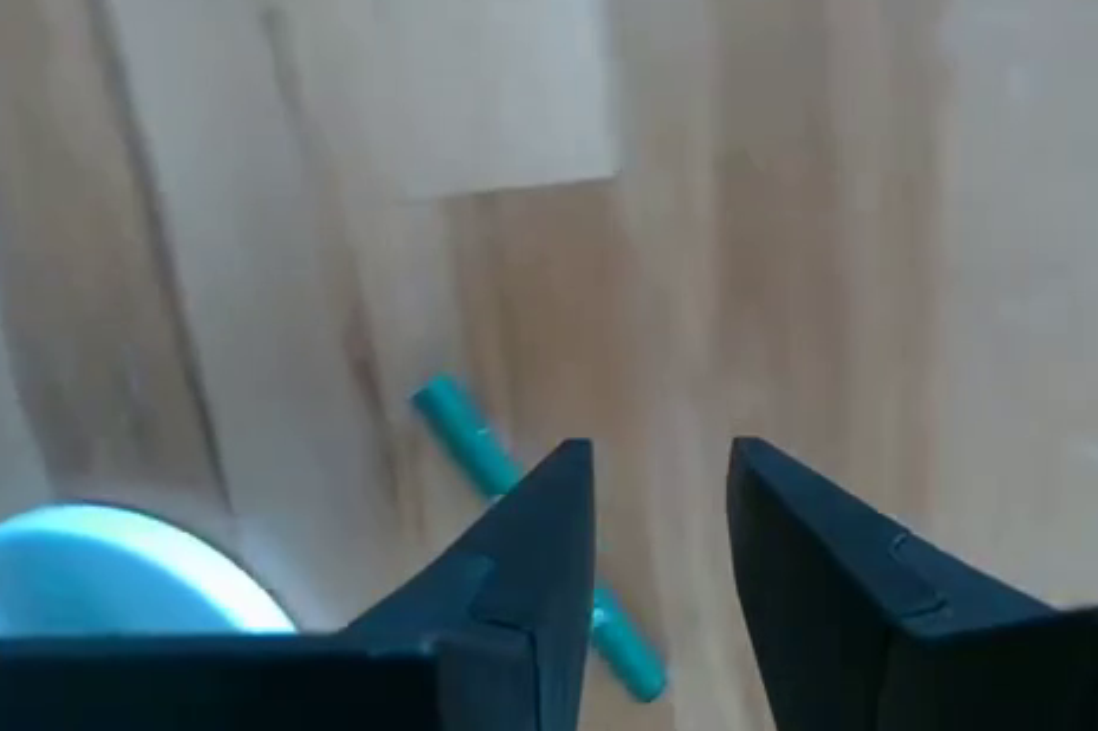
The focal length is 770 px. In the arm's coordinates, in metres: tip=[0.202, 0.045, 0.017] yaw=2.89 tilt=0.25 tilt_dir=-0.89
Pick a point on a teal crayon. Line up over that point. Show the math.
Teal crayon: pixel (469, 438)
Where the gripper would land: (679, 405)
Offset right in the image: about -0.039 m
Offset up in the image: about -0.008 m
Image right, in the arm's axes = (cos(yaw), sin(yaw)) = (cos(2.89), sin(2.89)) = (-0.969, 0.249)
Image up, in the arm's axes = (-sin(yaw), cos(yaw)) = (-0.249, -0.969)
Move = offset right * image right + offset up * image up = -0.039 * (-0.969, 0.249) + (-0.008) * (-0.249, -0.969) = (0.040, -0.002) m
Goal = tip + move = (0.202, 0.045) + (0.040, -0.002) = (0.242, 0.043) m
Distance to move = sqrt(0.040^2 + (-0.002)^2) = 0.040 m
Lined up before the move (within 0.02 m)? 0.040 >= 0.02, so no
